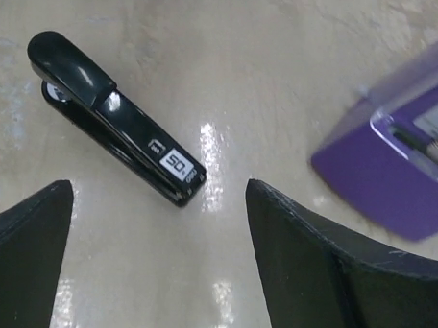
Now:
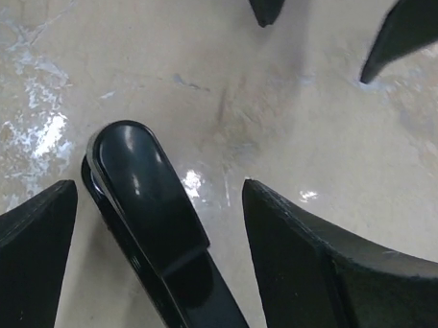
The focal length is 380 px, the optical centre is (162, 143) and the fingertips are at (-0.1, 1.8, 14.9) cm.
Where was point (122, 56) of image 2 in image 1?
[47, 18]
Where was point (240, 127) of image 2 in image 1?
[142, 33]
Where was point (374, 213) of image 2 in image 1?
[255, 55]
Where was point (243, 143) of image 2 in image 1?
[147, 43]
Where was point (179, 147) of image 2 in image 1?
[103, 59]
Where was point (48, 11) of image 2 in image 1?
out of view
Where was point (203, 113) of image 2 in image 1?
[113, 34]
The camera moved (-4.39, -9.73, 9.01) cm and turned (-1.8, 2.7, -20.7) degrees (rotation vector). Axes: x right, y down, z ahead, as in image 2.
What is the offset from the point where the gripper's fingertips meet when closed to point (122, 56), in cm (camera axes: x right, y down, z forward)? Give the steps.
Same point in image 1: (47, 18)
Lens distortion: small
Without the rotation = (47, 18) rotated by (1.8, -2.7, 20.7) degrees = (81, -34)
Disparity in y = -34 − 56 = -90 px
Pixels from centre = -34 − 143 = -177 px
Depth = (focal length × move down − pixels from centre × move ahead) / disparity = (380 × (-9.73) − (-177) × 9.01) / (-90) = (-3697.4 − (-1594.77)) / (-90) = -2102.63 / (-90) = 23.4 cm
Right of the camera = (x − centre x) × depth / focal length = (122 − 162) × 23.4 / 380 = -2.5 cm
Down from the camera = (y − centre y) × depth / focal length = (56 − 143) × 23.4 / 380 = -5.4 cm
Offset = (right, down, depth) − fingertips = (-2.5, -5.4, 23.4) − (-0.1, 1.8, 14.9) = (-2.4, -7.2, 8.5) cm
Between the fingers? no
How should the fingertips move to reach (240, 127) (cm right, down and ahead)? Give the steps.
Same point in image 1: (142, 33)
Lens distortion: small
Without the rotation = (142, 33) rotated by (1.8, -2.7, 20.7) degrees = (167, 17)
Disparity in y = 17 − 127 = -110 px
Pixels from centre = 17 − 143 = -126 px
Depth = (focal length × move down − pixels from centre × move ahead) / disparity = (380 × (-9.73) − (-126) × 9.01) / (-110) = (-3697.4 − (-1135.26)) / (-110) = -2562.14 / (-110) = 23.3 cm
Right of the camera = (x − centre x) × depth / focal length = (240 − 162) × 23.3 / 380 = 4.8 cm
Down from the camera = (y − centre y) × depth / focal length = (127 − 143) × 23.3 / 380 = -1.0 cm
Offset = (right, down, depth) − fingertips = (4.8, -1.0, 23.3) − (-0.1, 1.8, 14.9) = (4.9, -2.8, 8.4) cm
Between the fingers? no
